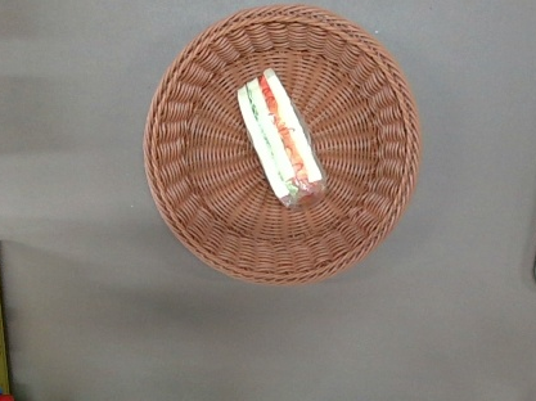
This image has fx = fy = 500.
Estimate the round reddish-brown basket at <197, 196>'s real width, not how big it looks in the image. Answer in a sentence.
My estimate is 29.0 centimetres.

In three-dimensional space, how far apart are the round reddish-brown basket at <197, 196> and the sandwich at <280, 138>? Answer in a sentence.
My estimate is 14.8 centimetres.

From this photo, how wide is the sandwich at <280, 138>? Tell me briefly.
5.2 centimetres wide.

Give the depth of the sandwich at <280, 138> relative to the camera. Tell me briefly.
47.9 centimetres from the camera.

